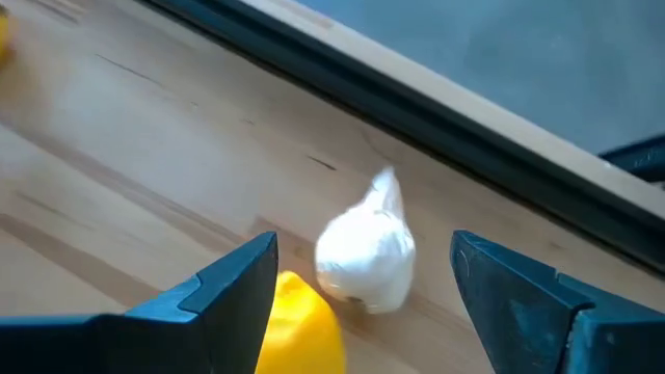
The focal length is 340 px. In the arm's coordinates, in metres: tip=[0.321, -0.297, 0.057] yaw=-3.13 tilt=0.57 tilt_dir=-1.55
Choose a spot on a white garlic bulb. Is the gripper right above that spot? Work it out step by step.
White garlic bulb: pixel (366, 248)
Spot straight below the gripper: (366, 247)
Gap right in the image ~ 0.000 m
Gap up in the image ~ 0.000 m
Image right, in the arm's axes = (cos(yaw), sin(yaw)) = (cos(-3.13), sin(-3.13)) = (-1.000, -0.012)
Image up, in the arm's axes = (-sin(yaw), cos(yaw)) = (0.012, -1.000)
Move = gap right * image right + gap up * image up = 0.000 * (-1.000, -0.012) + 0.000 * (0.012, -1.000) = (0.000, 0.000) m
Target = tip + move = (0.321, -0.297) + (0.000, 0.000) = (0.321, -0.297) m
Length of the move = sqrt(0.000**2 + 0.000**2) = 0.000 m
Lined up (within 0.02 m)? 0.000 < 0.02, so yes
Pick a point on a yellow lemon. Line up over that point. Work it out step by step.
Yellow lemon: pixel (303, 346)
Spot straight below the gripper: (366, 247)
Gap right in the image ~ -0.022 m
Gap up in the image ~ -0.035 m
Image right, in the arm's axes = (cos(yaw), sin(yaw)) = (cos(-3.13), sin(-3.13)) = (-1.000, -0.012)
Image up, in the arm's axes = (-sin(yaw), cos(yaw)) = (0.012, -1.000)
Move = gap right * image right + gap up * image up = -0.022 * (-1.000, -0.012) + (-0.035) * (0.012, -1.000) = (0.022, 0.035) m
Target = tip + move = (0.321, -0.297) + (0.022, 0.035) = (0.343, -0.262) m
Length of the move = sqrt(0.022**2 + 0.035**2) = 0.041 m
Lined up already (within 0.02 m)? 0.041 >= 0.02, so no
